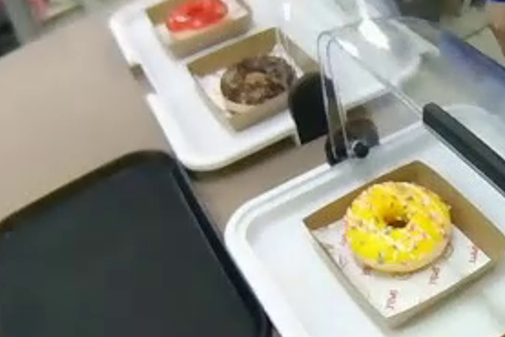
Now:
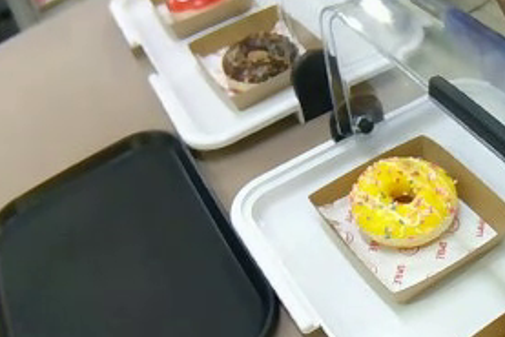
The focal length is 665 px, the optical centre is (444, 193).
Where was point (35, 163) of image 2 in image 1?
[32, 178]
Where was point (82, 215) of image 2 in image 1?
[78, 233]
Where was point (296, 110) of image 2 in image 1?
[292, 132]
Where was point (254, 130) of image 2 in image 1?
[250, 152]
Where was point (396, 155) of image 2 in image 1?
[391, 180]
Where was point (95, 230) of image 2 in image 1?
[90, 248]
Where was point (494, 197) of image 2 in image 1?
[488, 223]
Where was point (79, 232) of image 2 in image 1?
[74, 249]
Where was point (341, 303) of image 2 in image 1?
[333, 327]
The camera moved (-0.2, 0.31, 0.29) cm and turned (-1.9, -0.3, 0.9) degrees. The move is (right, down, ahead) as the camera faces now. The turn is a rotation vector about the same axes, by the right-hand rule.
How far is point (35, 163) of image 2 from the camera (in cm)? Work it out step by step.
Same point in image 1: (32, 178)
Lens distortion: too large to triangulate
Depth by eye: about 75.5 cm
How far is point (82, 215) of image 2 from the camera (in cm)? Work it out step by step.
Same point in image 1: (78, 233)
Lens distortion: too large to triangulate
Depth by eye: about 69.1 cm
